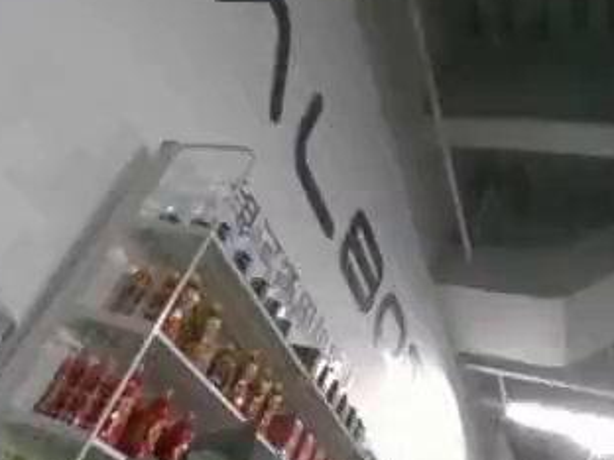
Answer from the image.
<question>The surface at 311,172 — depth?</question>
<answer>About 280.9 centimetres.</answer>
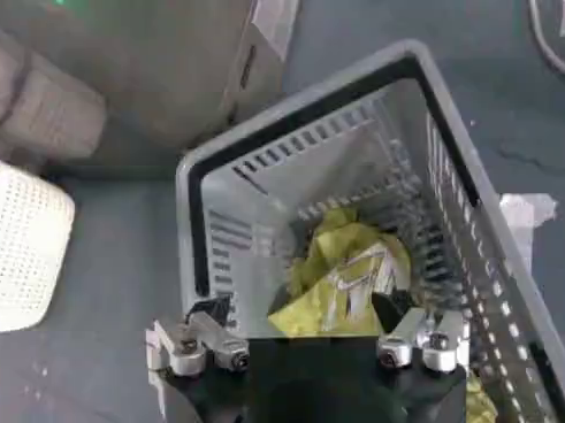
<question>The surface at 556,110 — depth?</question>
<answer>About 47.2 centimetres.</answer>
